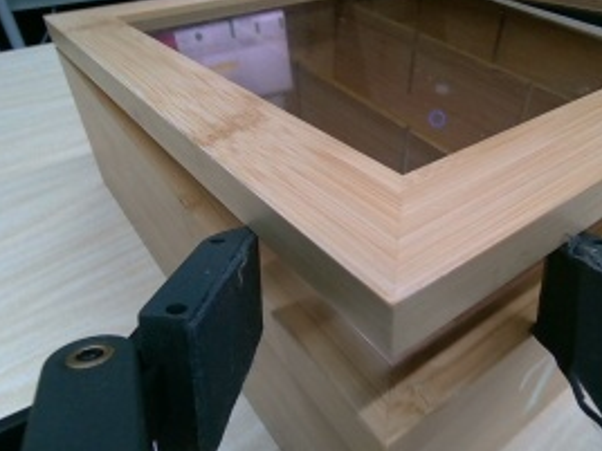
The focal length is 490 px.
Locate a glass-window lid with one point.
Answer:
(414,191)

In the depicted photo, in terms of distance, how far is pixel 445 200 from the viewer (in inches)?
3.30

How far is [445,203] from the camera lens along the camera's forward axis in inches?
3.28

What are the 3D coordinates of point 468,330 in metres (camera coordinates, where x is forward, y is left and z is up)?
(0.091, -0.033, -0.021)

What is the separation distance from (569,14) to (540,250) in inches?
8.49

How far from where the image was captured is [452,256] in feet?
0.238

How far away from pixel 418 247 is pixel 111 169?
198 mm

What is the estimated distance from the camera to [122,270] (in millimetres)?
228

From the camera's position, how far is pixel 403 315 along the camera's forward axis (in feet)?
0.227

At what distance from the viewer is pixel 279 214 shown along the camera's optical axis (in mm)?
85

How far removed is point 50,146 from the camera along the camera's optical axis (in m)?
0.314

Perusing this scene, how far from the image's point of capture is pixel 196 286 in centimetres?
7.6

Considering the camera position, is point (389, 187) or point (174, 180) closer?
point (389, 187)

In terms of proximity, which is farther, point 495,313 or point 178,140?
point 178,140

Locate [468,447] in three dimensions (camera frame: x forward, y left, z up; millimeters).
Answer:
(114, -41, -54)

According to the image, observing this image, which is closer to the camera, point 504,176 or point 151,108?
point 504,176

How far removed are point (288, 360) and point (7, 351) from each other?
14.4cm

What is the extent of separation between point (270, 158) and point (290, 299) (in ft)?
0.094
